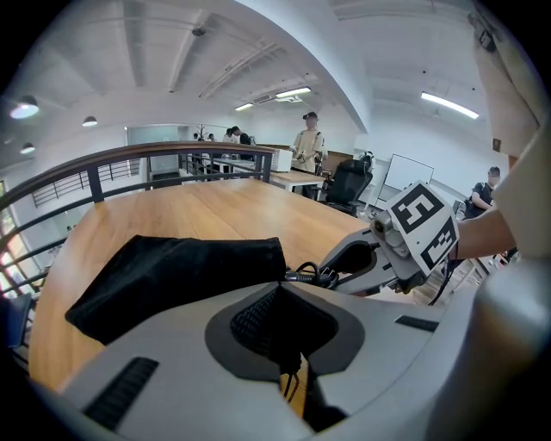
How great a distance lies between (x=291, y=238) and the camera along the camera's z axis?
339 millimetres

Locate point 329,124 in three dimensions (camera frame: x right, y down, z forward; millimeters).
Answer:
(1776, -3224, 3644)

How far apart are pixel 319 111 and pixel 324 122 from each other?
0.474 meters

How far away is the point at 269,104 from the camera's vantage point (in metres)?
4.640

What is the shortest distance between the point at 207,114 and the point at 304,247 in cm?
692.5

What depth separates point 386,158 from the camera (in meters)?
2.862

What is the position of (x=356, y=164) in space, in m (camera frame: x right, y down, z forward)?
(1.002, -0.687, 1.408)

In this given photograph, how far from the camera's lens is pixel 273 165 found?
1487mm

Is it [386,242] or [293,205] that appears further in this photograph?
[293,205]

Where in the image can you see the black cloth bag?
(173, 276)

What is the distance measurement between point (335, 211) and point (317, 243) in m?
0.301

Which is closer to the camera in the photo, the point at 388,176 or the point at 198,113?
the point at 388,176

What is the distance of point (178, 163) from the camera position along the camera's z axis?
15.348 feet

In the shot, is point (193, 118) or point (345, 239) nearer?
point (345, 239)

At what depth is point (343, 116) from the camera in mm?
3279

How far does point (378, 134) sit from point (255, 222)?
456.8 cm

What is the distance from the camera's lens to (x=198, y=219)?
0.353 m

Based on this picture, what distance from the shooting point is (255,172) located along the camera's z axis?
1.096 meters
